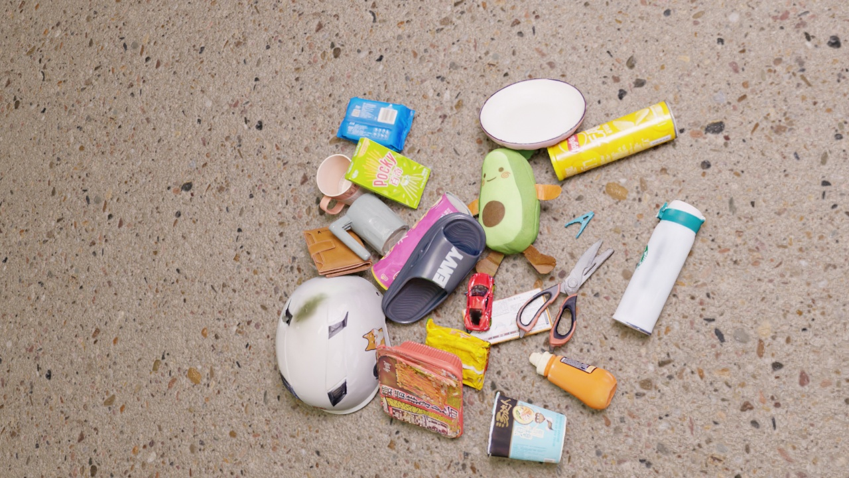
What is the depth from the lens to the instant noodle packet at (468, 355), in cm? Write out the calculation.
Opposite edges: (425, 341), (487, 367)
Real span across the view ≈ 12.1 cm
Span in pixels = √((487 − 425)² + (367 − 341)²) = 67 px
Focal length ≈ 610 px
Depth = focal length × real span / span in pixels = 610 × 12.1 / 67 = 110.2 cm
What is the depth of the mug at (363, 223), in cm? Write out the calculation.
Opposite edges: (348, 209), (391, 249)
Real span across the view ≈ 11.4 cm
Span in pixels = √((391 − 348)² + (249 − 209)²) = 59 px
Depth = focal length × real span / span in pixels = 610 × 11.4 / 59 = 117.9 cm
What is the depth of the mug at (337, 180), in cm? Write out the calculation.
Opposite edges: (326, 157), (350, 205)
Real span across the view ≈ 10.7 cm
Span in pixels = √((350 − 326)² + (205 − 157)²) = 54 px
Depth = focal length × real span / span in pixels = 610 × 10.7 / 54 = 120.9 cm
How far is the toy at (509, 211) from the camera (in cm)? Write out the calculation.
Opposite edges: (495, 148), (494, 275)
Real span across the view ≈ 22.8 cm
Span in pixels = √((495 − 494)² + (275 − 148)²) = 127 px
Depth = focal length × real span / span in pixels = 610 × 22.8 / 127 = 109.5 cm
